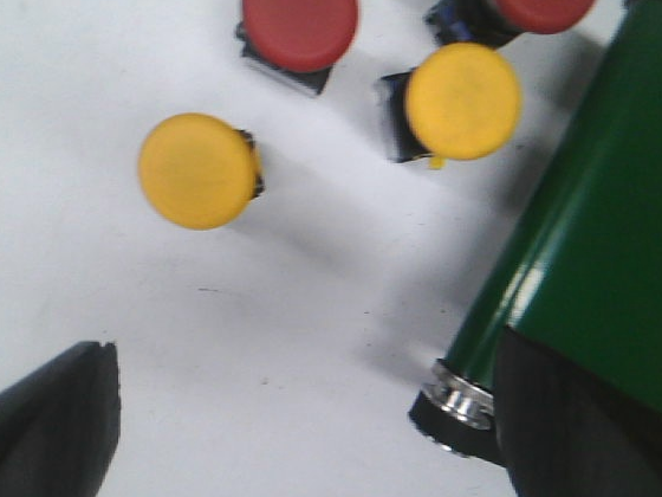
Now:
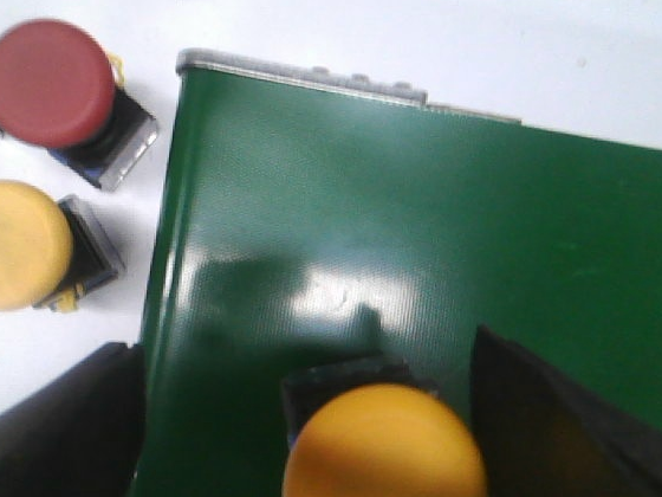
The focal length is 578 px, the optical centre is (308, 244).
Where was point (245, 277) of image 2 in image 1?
[641, 194]
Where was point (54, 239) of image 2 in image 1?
[512, 112]
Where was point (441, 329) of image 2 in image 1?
out of view
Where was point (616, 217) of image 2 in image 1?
out of view
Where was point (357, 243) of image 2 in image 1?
out of view
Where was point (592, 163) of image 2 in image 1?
out of view
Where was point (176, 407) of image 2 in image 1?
[547, 283]
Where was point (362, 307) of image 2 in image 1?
out of view
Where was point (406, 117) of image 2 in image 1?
out of view
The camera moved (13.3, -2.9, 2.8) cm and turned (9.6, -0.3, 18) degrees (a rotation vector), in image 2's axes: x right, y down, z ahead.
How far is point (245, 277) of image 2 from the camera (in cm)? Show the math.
Same point in image 1: (641, 194)
Lens distortion: small
Corrected for the turn = (641, 194) rotated by (-9.6, 0.3, -18) degrees = (623, 190)
Disparity in x = 623 - 245 = 378 px
Pixels from centre = 623 - 308 = 315 px
Depth = (focal length * move right - pixels from centre * move ahead) / disparity = (578 * 13.3 - 315 * 2.8) / 378 = (7687.4 - 882) / 378 = 6805.4 / 378 = 18.0 cm
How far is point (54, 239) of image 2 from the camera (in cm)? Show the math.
Same point in image 1: (512, 112)
Lens distortion: small
Corrected for the turn = (512, 112) rotated by (-9.6, 0.3, -18) degrees = (474, 155)
Disparity in x = 474 - 54 = 420 px
Pixels from centre = 474 - 308 = 166 px
Depth = (focal length * move right - pixels from centre * move ahead) / disparity = (578 * 13.3 - 166 * 2.8) / 420 = (7687.4 - 464.8) / 420 = 7222.6 / 420 = 17.2 cm
